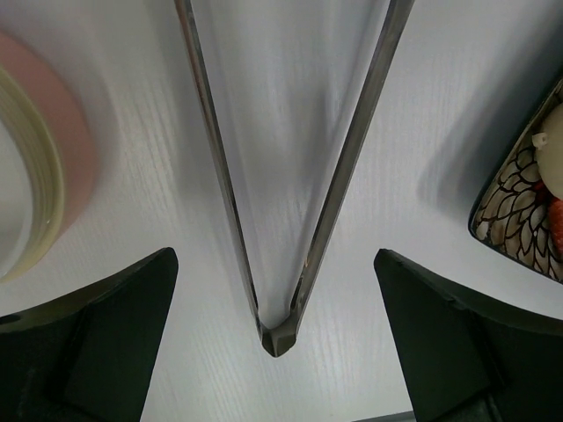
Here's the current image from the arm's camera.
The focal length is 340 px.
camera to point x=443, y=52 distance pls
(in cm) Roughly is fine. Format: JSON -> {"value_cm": 17}
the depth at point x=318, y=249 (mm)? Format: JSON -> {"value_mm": 212}
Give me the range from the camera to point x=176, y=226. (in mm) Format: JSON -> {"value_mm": 196}
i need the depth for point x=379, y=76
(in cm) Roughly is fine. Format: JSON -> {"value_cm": 17}
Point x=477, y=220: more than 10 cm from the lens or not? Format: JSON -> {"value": true}
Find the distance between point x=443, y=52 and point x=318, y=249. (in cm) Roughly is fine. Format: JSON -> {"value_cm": 13}
